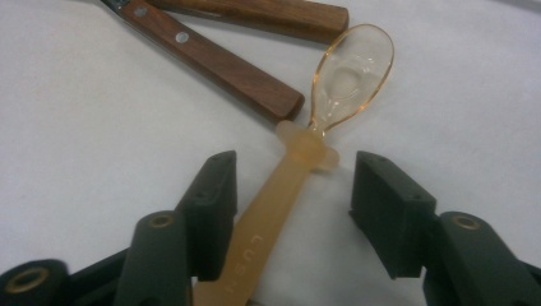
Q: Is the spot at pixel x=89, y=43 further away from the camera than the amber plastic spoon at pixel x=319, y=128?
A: Yes
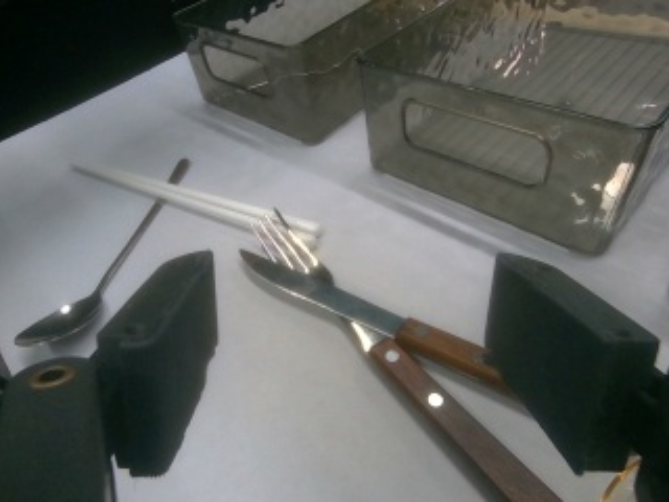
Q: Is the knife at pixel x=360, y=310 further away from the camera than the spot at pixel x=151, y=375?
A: Yes
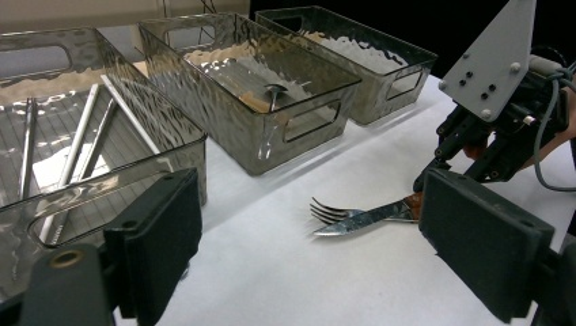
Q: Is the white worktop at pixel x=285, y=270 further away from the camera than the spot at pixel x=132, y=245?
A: Yes
